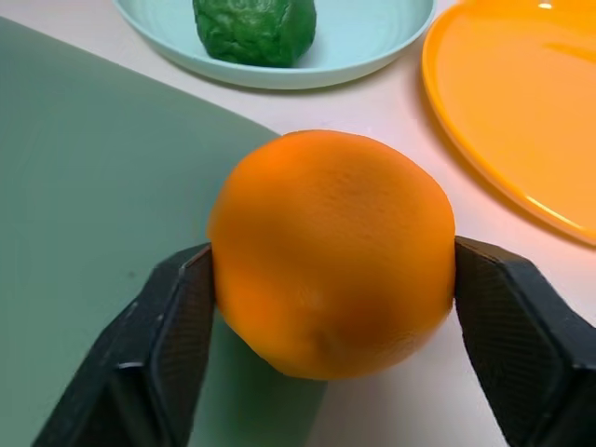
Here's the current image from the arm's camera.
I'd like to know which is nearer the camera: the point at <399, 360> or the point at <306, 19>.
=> The point at <399, 360>.
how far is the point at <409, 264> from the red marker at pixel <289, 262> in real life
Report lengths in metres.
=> No red marker in view.
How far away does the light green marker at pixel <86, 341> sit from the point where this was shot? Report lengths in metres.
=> Not in view.
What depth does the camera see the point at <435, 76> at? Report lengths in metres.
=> 0.201 m.
